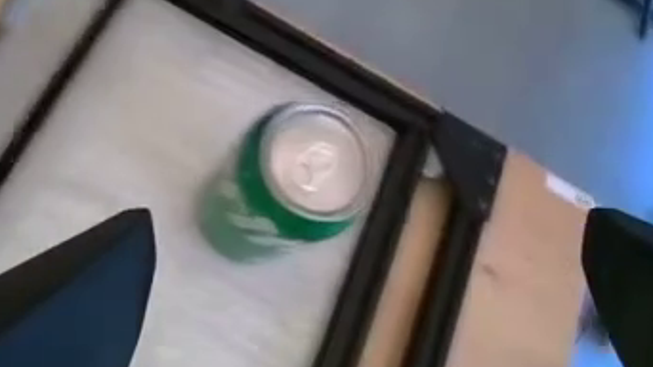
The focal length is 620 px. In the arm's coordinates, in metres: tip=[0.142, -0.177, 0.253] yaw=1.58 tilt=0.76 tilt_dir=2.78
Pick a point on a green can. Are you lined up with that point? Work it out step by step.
Green can: at (287, 194)
Spot straight below the gripper: (178, 318)
Offset right in the picture ≈ 0.026 m
Offset up in the picture ≈ 0.045 m
Picture right, in the arm's axes = (cos(yaw), sin(yaw)) = (cos(1.58), sin(1.58)) = (-0.009, 1.000)
Picture up, in the arm's axes = (-sin(yaw), cos(yaw)) = (-1.000, -0.009)
Move = offset right × picture right + offset up × picture up = 0.026 × (-0.009, 1.000) + 0.045 × (-1.000, -0.009) = (-0.045, 0.026) m
New position = tip + move = (0.142, -0.177) + (-0.045, 0.026) = (0.097, -0.151) m
Length of the move = √((-0.045)² + 0.026²) = 0.052 m
Lined up (within 0.02 m)? 0.052 ≥ 0.02, so no
